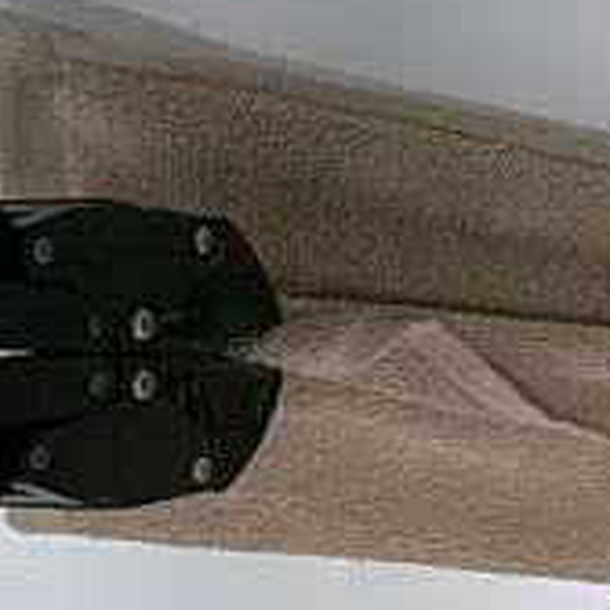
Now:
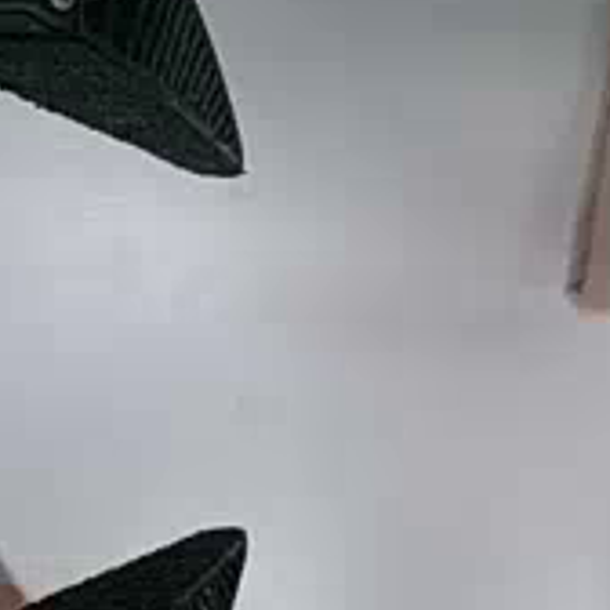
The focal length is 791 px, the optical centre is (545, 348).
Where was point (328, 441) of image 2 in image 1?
out of view
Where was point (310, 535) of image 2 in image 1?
out of view
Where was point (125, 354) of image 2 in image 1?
out of view
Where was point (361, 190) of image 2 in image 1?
out of view
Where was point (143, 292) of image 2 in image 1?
out of view
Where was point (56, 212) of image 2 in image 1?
out of view
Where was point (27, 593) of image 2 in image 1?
out of view
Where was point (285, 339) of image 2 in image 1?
out of view
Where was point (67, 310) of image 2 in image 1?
out of view
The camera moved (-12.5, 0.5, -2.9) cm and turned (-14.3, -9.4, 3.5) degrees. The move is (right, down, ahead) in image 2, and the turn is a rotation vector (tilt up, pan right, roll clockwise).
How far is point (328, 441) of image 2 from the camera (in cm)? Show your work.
Match in image 1: out of view, so can't triangulate
Depth ≈ 35.3 cm
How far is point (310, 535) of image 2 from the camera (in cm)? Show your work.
Match in image 1: out of view, so can't triangulate
Depth ≈ 41.4 cm
